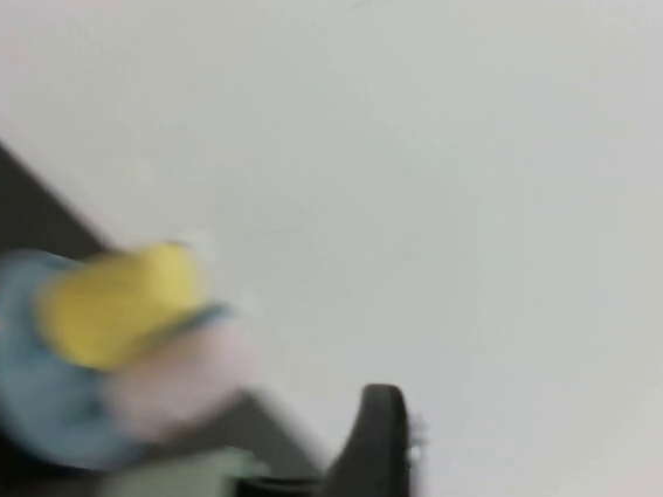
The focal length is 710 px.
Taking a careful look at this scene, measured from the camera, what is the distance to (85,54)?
2.076 ft

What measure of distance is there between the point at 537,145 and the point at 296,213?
24.8 cm

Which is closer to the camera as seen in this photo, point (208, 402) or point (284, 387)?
point (208, 402)

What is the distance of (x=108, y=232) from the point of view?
73.8 centimetres

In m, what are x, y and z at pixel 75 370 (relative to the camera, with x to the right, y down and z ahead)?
(-0.211, 0.100, 0.594)

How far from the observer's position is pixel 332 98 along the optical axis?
2.182ft

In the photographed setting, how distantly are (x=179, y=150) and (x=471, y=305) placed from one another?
0.36 meters

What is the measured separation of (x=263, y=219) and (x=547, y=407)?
431 millimetres

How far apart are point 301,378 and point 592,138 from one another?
1.378ft

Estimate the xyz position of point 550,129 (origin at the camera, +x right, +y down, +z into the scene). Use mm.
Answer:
(211, -115, 685)

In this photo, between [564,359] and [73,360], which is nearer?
[73,360]

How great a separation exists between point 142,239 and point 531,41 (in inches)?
16.77

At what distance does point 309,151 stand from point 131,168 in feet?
0.57

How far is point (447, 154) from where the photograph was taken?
27.44 inches

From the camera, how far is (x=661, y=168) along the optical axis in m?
0.71

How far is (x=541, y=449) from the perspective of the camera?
91.3 cm

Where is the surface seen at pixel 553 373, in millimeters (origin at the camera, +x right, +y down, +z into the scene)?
(266, 150, 847)

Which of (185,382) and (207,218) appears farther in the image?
(207,218)

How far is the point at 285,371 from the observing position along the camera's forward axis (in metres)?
0.84

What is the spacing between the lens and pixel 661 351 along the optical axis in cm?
83.3

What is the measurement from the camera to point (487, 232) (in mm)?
744
